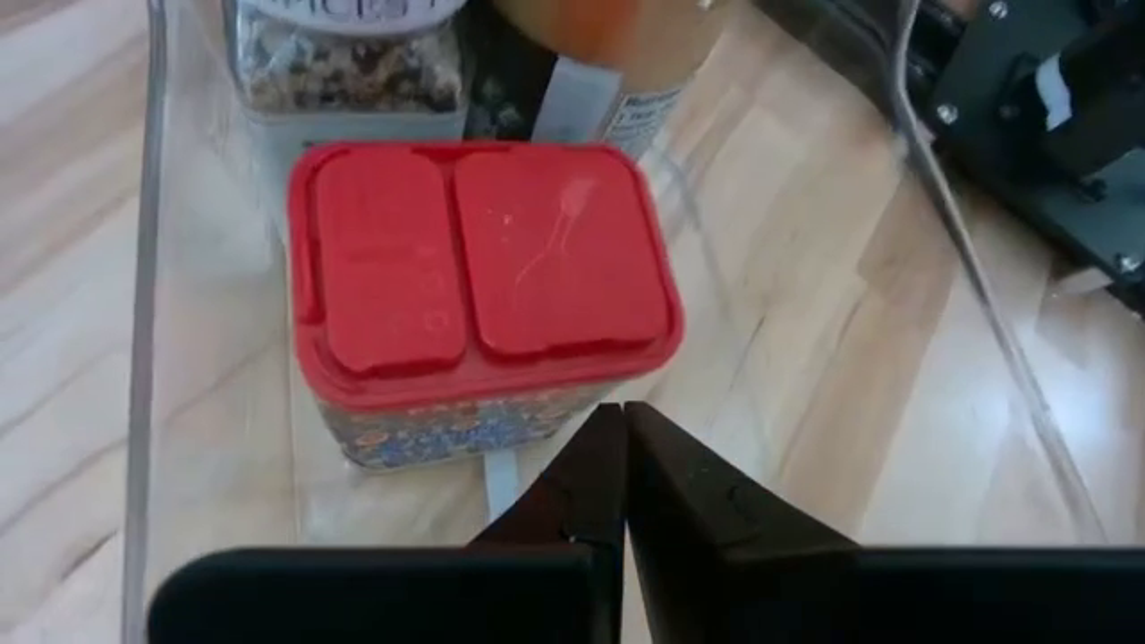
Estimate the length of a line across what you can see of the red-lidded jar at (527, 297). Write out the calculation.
Actual span: about 6.1 cm
Opposite edges: (293, 309), (676, 291)
Span in pixels = sqrt((676 - 293)^2 + (309 - 291)^2) = 383 px
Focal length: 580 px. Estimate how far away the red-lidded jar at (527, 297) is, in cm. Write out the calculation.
Depth = focal length * actual span / span in pixels = 580 * 6.1 / 383 = 9.2 cm
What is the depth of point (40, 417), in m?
0.141
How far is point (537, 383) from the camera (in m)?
0.092
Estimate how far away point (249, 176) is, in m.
0.179
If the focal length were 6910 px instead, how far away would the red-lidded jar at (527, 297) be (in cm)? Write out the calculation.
Depth = focal length * actual span / span in pixels = 6910 * 6.1 / 383 = 110.1 cm
